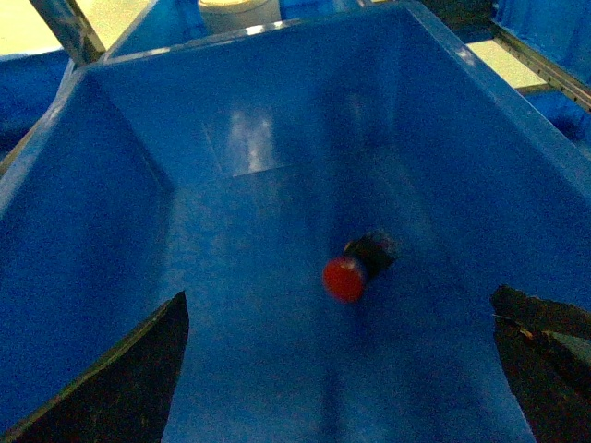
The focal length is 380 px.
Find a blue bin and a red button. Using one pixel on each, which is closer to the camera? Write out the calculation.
Blue bin: at (210, 171), depth ≈ 48.1 cm
Red button: at (343, 277), depth ≈ 32.8 cm
Comparison: 32.8 < 48.1
Answer: red button
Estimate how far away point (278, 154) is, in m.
0.474
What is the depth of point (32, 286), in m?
0.250
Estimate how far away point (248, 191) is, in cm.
47.0
